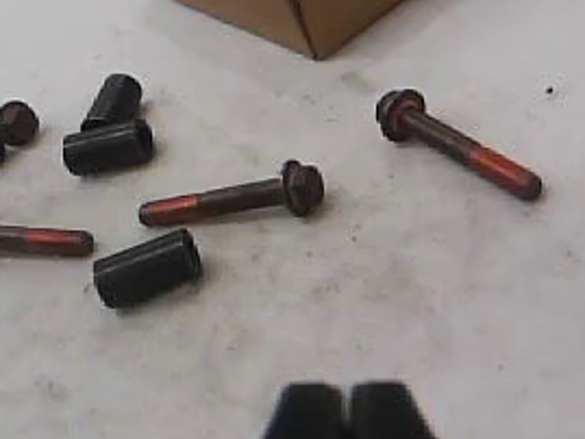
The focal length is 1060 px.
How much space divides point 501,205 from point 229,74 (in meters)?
0.159

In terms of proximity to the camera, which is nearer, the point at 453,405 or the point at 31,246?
the point at 453,405

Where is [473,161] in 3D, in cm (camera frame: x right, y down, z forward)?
(6.2, -2.0, 36.0)

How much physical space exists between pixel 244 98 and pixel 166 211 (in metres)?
0.072

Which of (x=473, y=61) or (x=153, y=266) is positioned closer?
(x=153, y=266)

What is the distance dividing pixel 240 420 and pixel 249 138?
0.452 feet

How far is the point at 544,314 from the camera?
31.1 centimetres

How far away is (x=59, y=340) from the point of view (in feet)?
1.216

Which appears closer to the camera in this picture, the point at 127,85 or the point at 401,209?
the point at 401,209

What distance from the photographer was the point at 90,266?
394mm

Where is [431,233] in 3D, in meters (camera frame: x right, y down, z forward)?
(0.046, 0.005, 0.350)

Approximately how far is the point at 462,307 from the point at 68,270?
6.02 inches

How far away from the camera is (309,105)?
0.426m

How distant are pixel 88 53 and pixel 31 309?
0.169m

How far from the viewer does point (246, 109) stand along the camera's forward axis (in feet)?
1.437

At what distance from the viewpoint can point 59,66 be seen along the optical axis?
513mm

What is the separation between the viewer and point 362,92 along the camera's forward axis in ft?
1.385

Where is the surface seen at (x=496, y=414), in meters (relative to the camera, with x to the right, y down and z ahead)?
(0.056, 0.053, 0.292)

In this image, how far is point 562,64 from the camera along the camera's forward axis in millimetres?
395

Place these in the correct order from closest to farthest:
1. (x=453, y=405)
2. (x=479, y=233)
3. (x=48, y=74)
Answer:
(x=453, y=405)
(x=479, y=233)
(x=48, y=74)

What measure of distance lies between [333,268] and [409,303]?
3.3cm

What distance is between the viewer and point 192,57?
48.2 centimetres

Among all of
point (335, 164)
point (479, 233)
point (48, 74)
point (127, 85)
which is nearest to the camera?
point (479, 233)
